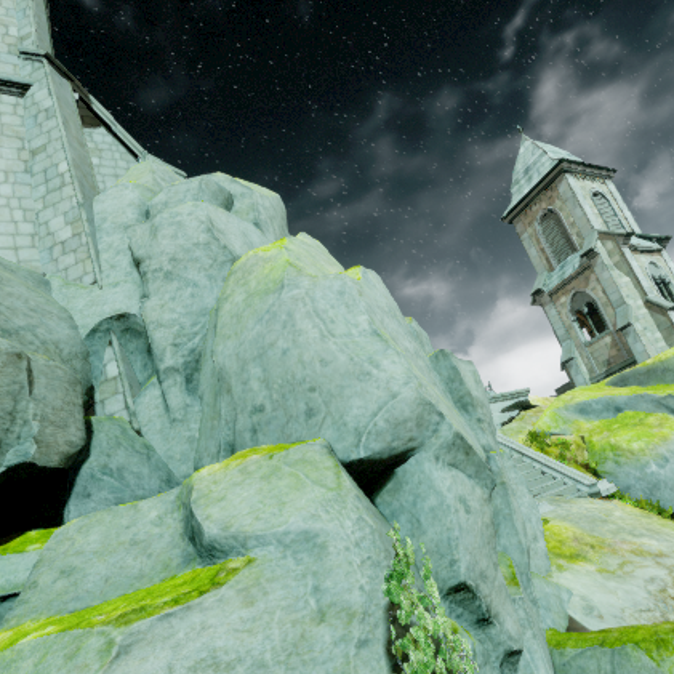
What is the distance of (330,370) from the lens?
656 centimetres

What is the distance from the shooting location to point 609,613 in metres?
7.83

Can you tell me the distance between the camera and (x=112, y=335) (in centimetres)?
1064

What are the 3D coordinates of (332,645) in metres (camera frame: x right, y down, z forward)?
(-0.02, 2.63, 4.32)

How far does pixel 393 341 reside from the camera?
704 cm

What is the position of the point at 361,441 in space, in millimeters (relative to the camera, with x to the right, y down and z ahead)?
(318, 1261, 6143)

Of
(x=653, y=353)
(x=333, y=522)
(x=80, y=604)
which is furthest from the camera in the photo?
(x=653, y=353)

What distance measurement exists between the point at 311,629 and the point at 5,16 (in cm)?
1741

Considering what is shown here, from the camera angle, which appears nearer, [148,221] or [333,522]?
[333,522]

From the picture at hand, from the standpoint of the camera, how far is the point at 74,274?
11.5 meters

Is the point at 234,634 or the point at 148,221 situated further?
the point at 148,221

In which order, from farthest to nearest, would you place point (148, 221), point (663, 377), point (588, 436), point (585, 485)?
1. point (663, 377)
2. point (588, 436)
3. point (585, 485)
4. point (148, 221)

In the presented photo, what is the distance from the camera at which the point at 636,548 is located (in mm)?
9737

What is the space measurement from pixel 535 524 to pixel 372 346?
5.43 metres

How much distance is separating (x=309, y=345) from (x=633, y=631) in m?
6.08

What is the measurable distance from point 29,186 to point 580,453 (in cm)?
1748

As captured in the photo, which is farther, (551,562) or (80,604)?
(551,562)

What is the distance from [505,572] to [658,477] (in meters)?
10.4

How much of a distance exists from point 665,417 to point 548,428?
402cm

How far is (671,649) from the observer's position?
6268 millimetres

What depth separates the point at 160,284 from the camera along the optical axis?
10.6 meters

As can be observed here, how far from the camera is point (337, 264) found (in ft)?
31.8

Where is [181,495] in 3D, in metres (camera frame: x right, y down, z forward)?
(-1.64, 1.73, 5.73)
